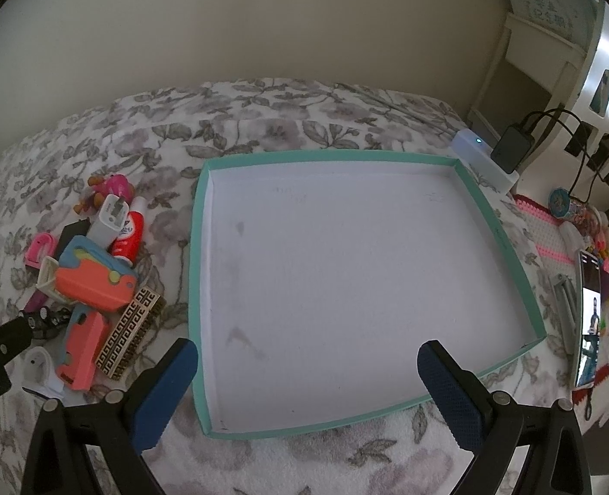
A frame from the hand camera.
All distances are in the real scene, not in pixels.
How far is point (x=247, y=367) from point (x=283, y=387)? approximately 0.028 meters
What distance is point (x=283, y=387) from the camera at? approximately 0.159 meters
Are the camera and point (x=334, y=146) more than 0.2 meters apart? yes
At what distance from the camera does point (x=247, y=367) appear? approximately 0.165 meters
depth of point (x=456, y=266) approximately 0.220 meters
